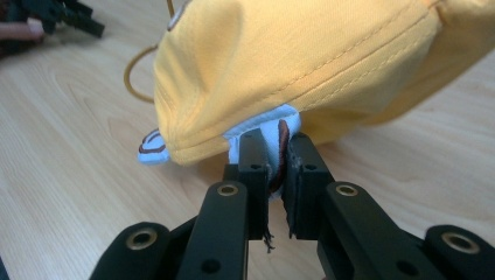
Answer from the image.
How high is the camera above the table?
7 inches
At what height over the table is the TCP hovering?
4 inches
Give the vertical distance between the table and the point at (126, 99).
0 inches
